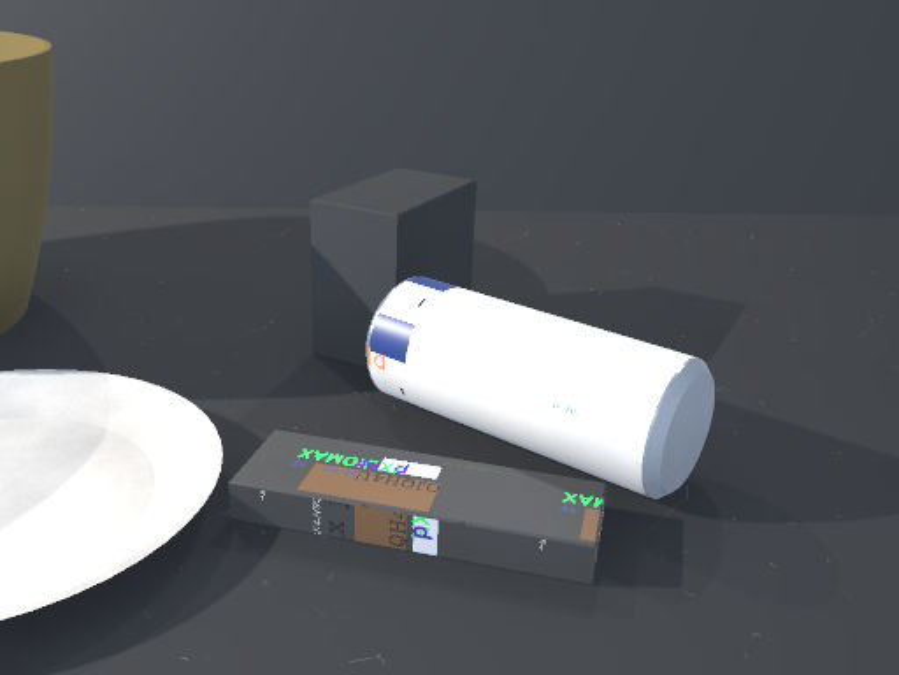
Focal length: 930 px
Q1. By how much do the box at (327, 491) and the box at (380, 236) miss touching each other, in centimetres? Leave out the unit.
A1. 9

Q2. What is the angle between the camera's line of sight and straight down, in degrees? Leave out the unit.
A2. 67

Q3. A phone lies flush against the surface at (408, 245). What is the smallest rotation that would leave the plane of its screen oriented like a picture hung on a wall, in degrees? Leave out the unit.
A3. 0

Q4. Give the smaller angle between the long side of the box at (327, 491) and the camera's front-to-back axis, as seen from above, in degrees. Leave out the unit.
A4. 77

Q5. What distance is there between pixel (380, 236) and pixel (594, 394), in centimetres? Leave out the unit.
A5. 13

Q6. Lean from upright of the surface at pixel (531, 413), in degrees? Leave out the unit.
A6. 1

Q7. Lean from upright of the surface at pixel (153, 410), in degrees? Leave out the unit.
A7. 64

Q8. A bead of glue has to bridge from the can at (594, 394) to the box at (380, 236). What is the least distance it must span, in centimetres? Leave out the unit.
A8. 1

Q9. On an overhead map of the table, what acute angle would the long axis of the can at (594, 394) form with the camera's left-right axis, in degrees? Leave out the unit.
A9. 37

